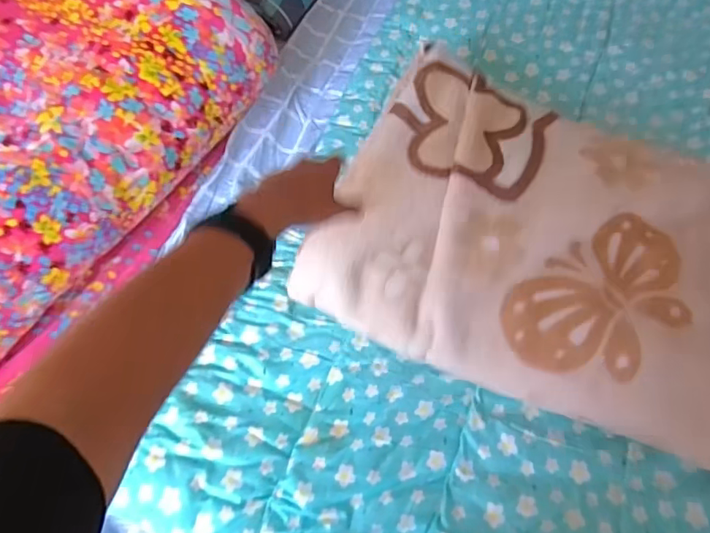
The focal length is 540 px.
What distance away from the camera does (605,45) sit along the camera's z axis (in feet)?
3.37

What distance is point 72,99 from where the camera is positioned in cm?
79.1

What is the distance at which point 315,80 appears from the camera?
3.549 ft

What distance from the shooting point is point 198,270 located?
340 mm

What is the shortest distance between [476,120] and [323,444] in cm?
54.5

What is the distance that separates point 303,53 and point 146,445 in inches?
31.33

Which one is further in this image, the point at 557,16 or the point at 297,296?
the point at 557,16

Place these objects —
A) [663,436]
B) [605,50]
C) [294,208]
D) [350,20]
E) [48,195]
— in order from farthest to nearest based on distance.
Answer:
[350,20] → [605,50] → [48,195] → [663,436] → [294,208]

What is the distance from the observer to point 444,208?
78.8 cm

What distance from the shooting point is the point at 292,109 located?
41.27 inches

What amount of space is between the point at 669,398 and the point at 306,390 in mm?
497

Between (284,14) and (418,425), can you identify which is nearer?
(418,425)

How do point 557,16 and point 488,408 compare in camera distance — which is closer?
point 488,408

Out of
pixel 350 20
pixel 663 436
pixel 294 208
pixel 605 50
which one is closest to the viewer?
pixel 294 208

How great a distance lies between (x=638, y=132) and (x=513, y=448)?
61.1 centimetres

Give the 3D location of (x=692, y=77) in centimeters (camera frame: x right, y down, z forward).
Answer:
(64.7, -36.2, 98.6)

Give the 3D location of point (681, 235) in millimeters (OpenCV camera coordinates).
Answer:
(506, -48, 812)

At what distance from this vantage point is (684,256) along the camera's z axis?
0.80 metres

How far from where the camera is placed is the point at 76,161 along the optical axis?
0.78 metres

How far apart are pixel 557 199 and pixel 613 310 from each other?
184mm

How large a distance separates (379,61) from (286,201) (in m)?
0.73

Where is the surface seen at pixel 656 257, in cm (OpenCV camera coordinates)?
(45.5, -1.4, 79.4)

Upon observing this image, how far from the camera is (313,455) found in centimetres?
76.6
